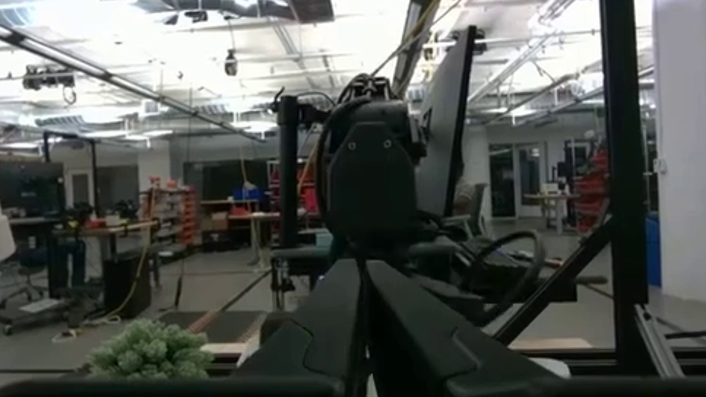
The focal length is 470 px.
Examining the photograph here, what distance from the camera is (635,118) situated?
28.15 inches

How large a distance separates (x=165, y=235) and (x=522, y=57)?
395.4cm

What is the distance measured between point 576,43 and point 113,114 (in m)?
4.74

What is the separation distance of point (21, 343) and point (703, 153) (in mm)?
4768

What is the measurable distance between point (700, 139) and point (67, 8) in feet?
15.68

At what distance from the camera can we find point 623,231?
72.6cm

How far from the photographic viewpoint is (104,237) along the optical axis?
12.920ft

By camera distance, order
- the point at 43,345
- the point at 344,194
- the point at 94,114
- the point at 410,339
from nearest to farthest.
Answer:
the point at 410,339 → the point at 344,194 → the point at 43,345 → the point at 94,114

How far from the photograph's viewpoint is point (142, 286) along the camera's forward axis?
3.61 m

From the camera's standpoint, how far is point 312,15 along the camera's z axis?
3863 millimetres

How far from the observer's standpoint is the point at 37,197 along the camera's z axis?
376.5cm

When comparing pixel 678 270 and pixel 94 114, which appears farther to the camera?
pixel 94 114

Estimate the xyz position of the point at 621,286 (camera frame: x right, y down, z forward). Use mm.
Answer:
(397, 131, 728)

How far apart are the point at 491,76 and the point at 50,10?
4.00m

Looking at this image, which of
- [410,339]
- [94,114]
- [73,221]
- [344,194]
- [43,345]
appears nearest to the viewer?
[410,339]

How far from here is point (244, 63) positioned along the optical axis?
4.88 meters

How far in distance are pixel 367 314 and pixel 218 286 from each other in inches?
150.64

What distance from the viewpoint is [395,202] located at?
31.5 centimetres

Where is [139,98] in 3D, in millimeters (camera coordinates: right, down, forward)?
(-2204, -1031, 4709)

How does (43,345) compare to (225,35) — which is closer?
(43,345)

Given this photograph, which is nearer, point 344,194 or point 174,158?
point 344,194

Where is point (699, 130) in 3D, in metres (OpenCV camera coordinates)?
(2.437, -0.480, 3.499)

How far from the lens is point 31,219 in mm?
3644
